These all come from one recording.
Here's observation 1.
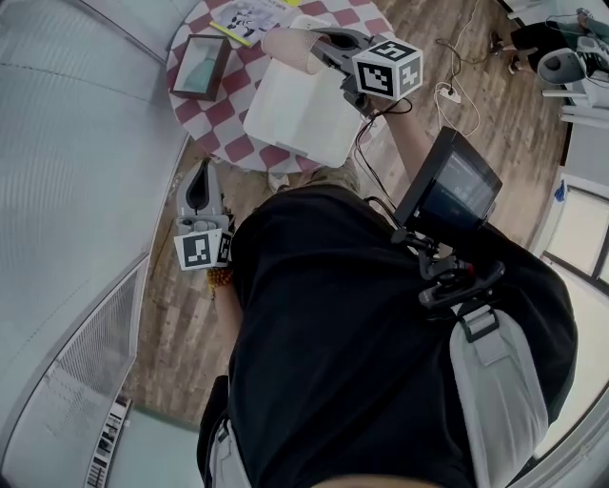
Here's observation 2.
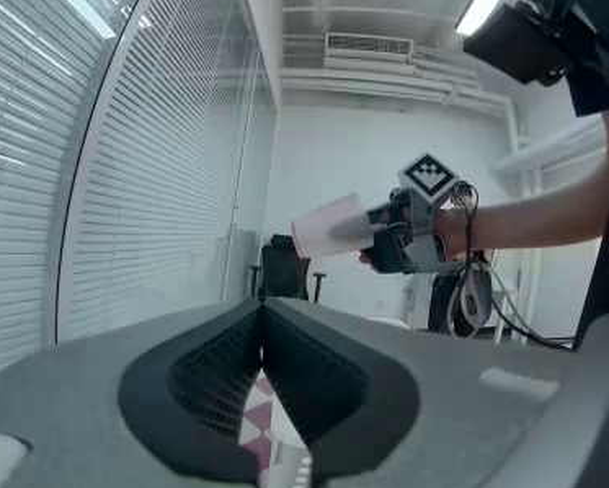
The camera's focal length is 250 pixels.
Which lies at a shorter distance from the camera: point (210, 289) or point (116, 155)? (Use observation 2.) point (116, 155)
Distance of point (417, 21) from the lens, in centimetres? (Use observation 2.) 193
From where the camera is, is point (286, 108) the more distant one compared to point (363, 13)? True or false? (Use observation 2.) true
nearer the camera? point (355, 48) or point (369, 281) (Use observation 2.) point (355, 48)
